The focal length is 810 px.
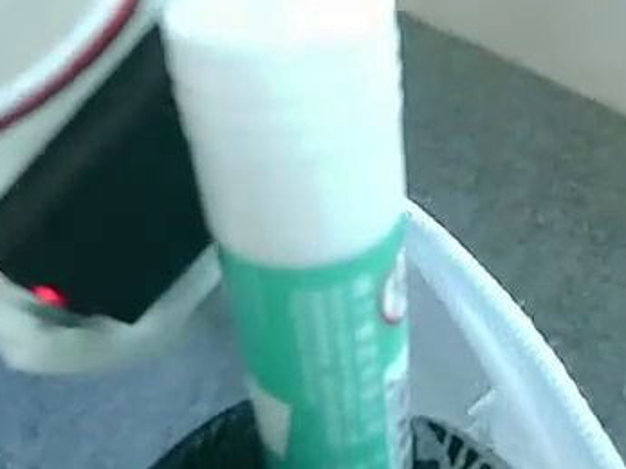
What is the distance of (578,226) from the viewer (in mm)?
442

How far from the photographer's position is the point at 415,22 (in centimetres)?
62.2

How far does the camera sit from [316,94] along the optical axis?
78mm

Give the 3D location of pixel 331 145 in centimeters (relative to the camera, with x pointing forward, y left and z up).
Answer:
(8.1, -0.2, 0.9)

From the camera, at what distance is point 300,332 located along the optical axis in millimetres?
93

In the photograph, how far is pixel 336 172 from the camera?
0.083 metres

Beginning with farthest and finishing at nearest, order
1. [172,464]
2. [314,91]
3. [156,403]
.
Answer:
[156,403], [172,464], [314,91]

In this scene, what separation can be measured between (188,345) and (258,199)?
0.327 metres

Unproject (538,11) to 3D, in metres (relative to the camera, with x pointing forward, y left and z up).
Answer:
(0.530, -0.148, 0.146)

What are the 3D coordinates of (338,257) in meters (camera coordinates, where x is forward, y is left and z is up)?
(0.088, -0.003, -0.002)

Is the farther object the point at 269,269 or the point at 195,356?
the point at 195,356

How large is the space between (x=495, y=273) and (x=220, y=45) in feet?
1.184

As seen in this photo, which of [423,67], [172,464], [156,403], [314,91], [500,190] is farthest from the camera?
[423,67]

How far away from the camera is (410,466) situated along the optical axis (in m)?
0.114

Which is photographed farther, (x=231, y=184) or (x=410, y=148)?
(x=410, y=148)

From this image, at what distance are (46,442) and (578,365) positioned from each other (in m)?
0.242

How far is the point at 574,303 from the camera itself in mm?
399

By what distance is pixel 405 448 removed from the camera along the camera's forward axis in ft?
0.363

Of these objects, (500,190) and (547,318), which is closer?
(547,318)

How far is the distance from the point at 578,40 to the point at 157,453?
360 millimetres

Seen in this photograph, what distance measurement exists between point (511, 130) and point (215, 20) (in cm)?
45.8

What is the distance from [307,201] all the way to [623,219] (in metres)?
0.399

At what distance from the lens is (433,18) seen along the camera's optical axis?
1.992 ft
